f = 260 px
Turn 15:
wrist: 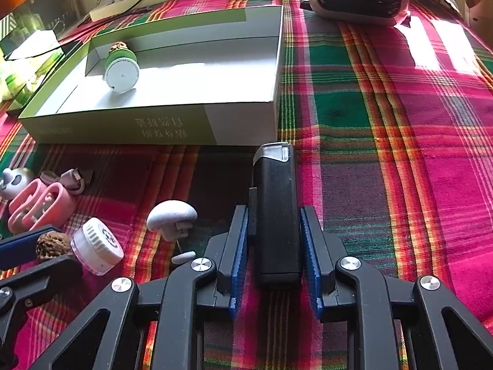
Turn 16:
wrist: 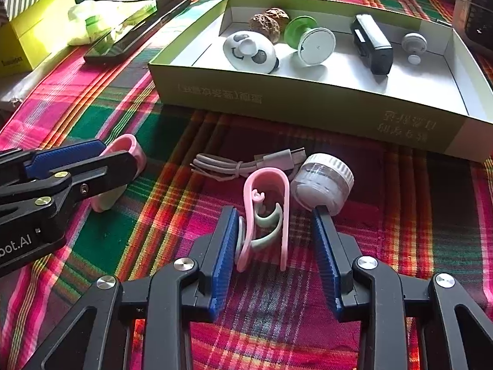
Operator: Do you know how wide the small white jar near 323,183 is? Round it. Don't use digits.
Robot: three centimetres
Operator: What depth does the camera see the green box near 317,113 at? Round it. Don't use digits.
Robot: fifteen centimetres
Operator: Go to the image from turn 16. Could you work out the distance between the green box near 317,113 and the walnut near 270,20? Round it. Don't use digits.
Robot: eleven centimetres
